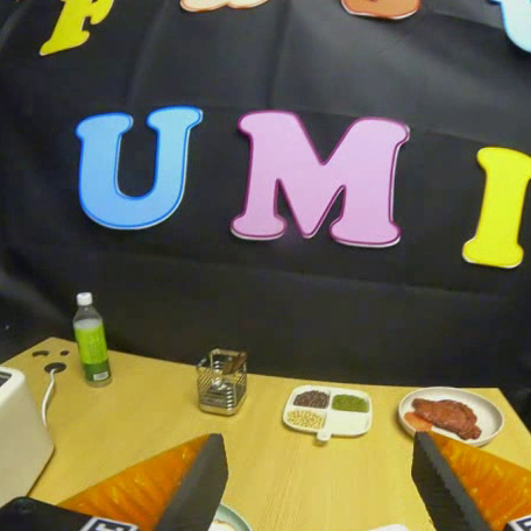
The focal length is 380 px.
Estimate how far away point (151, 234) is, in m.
0.81
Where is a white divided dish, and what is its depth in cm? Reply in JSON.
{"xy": [345, 422], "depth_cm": 63.0}
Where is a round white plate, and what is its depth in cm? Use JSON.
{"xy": [438, 393], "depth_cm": 72.4}
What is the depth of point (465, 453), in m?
0.12
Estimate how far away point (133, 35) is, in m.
0.68
